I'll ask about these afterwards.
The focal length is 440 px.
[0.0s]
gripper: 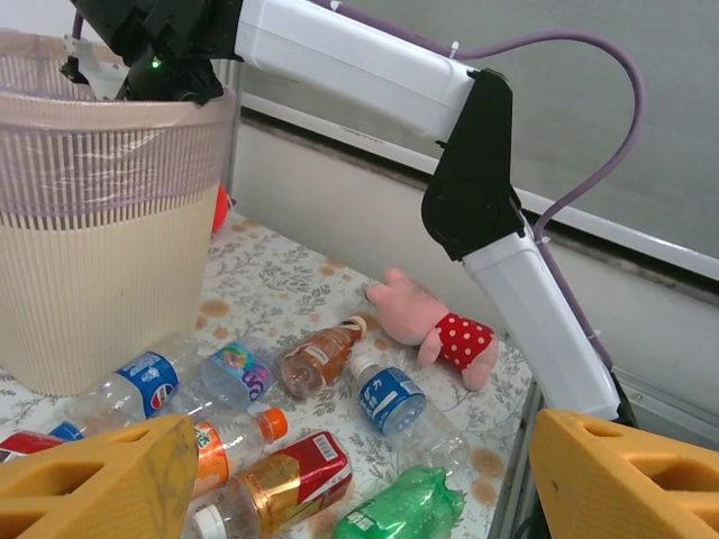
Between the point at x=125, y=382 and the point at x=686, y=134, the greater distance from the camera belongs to the point at x=686, y=134.
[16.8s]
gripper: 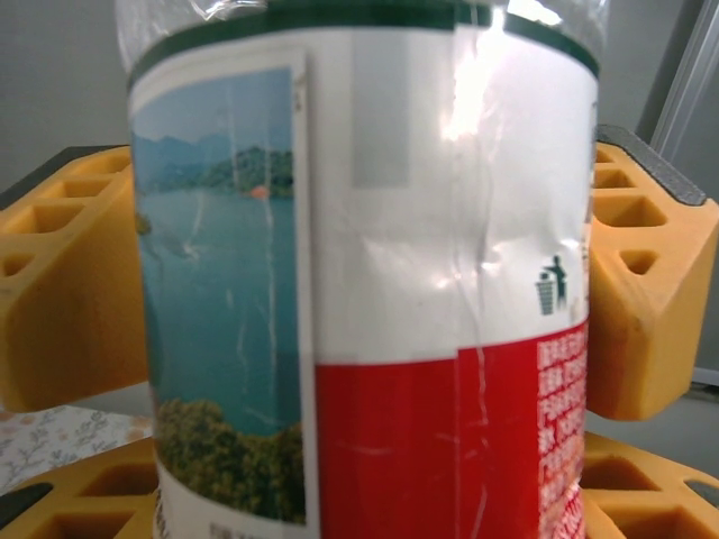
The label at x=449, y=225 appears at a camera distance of 4.9 centimetres.
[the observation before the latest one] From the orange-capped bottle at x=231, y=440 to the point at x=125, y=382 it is 11.9 centimetres.
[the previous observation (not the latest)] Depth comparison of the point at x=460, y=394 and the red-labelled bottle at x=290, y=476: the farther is the point at x=460, y=394.
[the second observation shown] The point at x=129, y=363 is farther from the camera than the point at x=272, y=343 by 3.4 centimetres.
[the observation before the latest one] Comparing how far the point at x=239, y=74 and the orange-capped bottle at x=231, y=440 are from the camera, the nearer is the orange-capped bottle at x=231, y=440.
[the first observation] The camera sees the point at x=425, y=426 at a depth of 47.1 centimetres.
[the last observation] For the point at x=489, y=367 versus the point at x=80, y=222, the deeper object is the point at x=80, y=222.
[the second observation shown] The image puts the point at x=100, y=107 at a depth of 68.2 centimetres.
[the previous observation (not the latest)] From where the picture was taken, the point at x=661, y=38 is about 58.0 centimetres away.
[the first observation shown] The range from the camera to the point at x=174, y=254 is 45.0 centimetres.
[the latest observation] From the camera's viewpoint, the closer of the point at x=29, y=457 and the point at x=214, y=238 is the point at x=214, y=238.
